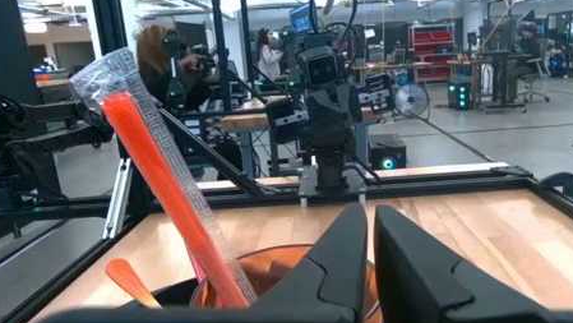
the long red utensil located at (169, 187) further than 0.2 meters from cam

No

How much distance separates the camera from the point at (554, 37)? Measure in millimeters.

Roughly 4781 millimeters

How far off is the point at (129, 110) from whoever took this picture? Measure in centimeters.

Roughly 10.6 centimeters

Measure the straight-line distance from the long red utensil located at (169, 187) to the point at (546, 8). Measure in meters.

Roughly 6.036 meters

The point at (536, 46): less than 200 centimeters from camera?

No

